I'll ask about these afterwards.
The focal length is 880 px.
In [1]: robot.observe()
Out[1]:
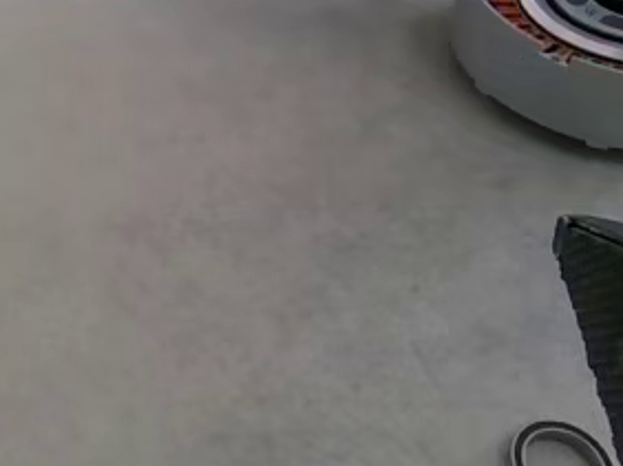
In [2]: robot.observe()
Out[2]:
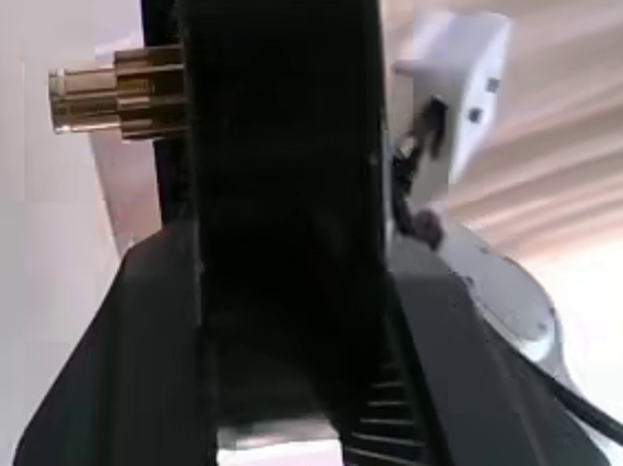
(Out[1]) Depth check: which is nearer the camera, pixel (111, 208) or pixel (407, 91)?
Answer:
pixel (111, 208)
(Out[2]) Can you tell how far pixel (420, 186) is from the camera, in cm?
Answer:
31.6
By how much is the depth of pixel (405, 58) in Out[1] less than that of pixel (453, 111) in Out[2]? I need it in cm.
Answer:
4.2
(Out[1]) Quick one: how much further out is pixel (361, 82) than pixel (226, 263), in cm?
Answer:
5.0
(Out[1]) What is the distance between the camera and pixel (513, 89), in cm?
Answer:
23.8
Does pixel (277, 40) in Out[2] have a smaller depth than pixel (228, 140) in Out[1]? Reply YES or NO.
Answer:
YES
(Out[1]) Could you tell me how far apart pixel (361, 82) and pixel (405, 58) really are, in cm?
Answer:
1.9
